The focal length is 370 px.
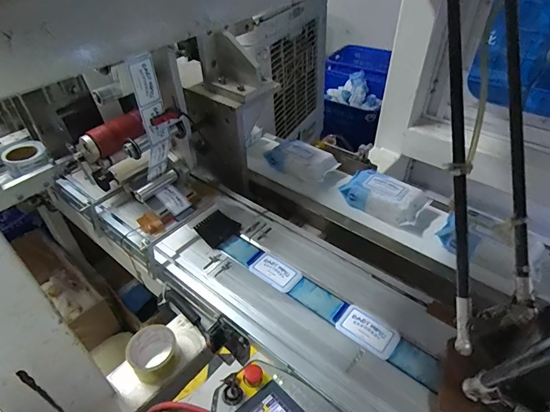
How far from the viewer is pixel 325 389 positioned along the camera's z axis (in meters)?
0.55

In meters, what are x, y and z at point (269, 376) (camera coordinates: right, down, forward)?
(-0.009, 0.253, 0.542)

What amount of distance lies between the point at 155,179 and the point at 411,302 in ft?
1.89

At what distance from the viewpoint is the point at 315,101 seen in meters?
1.78

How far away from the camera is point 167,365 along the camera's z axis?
0.67 m

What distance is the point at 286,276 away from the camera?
27.23 inches

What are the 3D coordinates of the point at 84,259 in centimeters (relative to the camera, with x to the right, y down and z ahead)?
(-73.8, 20.9, 140.7)

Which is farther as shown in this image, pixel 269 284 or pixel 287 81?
pixel 287 81

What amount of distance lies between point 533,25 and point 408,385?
1907mm

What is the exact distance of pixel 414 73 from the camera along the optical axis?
1006 millimetres

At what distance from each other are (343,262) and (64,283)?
141.6cm

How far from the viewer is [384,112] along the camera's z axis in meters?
1.10

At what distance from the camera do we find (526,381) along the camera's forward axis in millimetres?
409

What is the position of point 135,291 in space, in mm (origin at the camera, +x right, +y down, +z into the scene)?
(-493, 303, 1285)

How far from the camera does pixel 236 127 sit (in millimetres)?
818

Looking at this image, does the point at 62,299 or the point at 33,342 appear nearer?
the point at 33,342

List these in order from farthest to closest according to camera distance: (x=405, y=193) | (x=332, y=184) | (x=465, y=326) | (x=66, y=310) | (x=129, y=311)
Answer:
(x=66, y=310) > (x=129, y=311) > (x=332, y=184) > (x=405, y=193) > (x=465, y=326)

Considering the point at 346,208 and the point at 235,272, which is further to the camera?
the point at 346,208

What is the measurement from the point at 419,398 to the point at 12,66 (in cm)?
62.3

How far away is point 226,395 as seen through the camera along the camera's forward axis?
509mm

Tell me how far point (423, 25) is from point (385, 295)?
695 millimetres

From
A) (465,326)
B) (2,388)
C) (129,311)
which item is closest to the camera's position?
(2,388)

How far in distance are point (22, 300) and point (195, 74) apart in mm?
631
